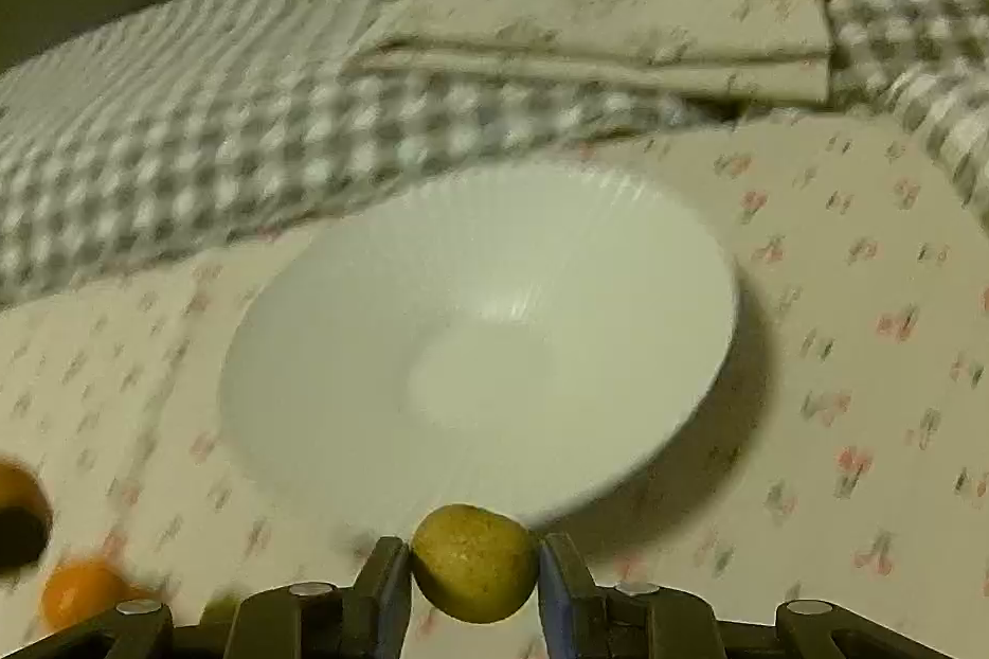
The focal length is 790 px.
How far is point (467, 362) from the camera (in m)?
0.345
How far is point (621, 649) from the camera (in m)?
0.093
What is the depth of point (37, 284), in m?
0.495
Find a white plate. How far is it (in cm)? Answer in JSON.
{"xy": [498, 337], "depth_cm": 35.2}
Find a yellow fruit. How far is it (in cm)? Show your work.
Location: (474, 562)
Endpoints: (455, 616), (490, 512)
Size in the image = √((490 - 455)² + (616 - 512)²) = 110 px
Real size ≈ 1.9 cm
Depth = focal length × real size / size in the image = 790 × 1.9 / 110 = 13.6 cm
